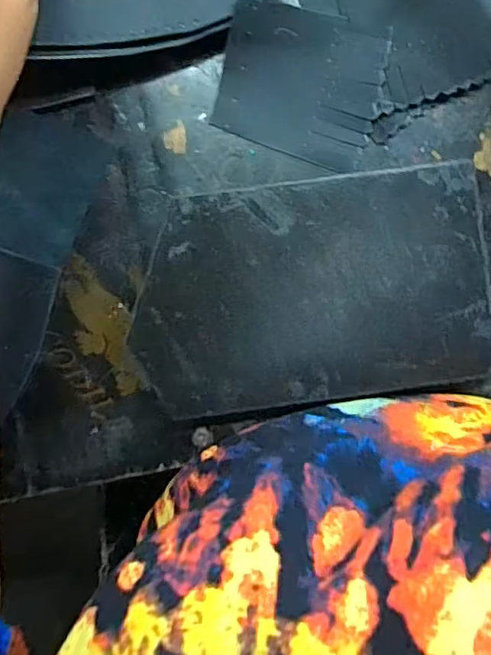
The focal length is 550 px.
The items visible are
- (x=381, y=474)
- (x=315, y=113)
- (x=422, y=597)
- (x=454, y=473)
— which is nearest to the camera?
(x=422, y=597)

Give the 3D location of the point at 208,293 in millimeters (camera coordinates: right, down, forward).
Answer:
(-20, -24, 336)

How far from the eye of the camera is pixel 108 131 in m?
0.343

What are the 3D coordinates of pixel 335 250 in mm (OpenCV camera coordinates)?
(54, -47, 321)

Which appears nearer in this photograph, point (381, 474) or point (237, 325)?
point (381, 474)

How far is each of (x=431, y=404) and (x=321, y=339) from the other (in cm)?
7.4

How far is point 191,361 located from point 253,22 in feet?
0.662

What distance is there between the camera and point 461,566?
0.705ft

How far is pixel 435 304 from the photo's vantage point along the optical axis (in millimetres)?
319

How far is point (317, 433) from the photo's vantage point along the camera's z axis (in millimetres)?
317

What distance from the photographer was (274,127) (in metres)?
0.326

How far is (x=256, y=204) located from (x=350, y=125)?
0.075 m

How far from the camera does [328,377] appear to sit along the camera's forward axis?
1.102 feet

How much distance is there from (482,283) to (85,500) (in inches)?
13.07

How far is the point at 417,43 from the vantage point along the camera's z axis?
0.296 meters

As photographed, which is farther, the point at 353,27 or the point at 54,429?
the point at 54,429

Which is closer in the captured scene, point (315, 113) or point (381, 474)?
point (381, 474)

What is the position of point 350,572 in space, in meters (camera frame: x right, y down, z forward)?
(0.044, 0.092, 0.239)

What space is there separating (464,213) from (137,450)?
252 mm

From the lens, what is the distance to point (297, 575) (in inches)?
9.57

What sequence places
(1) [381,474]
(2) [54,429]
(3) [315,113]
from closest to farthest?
(1) [381,474], (3) [315,113], (2) [54,429]

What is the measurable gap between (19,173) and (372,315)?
0.230 m

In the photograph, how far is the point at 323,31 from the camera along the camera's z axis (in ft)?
0.975
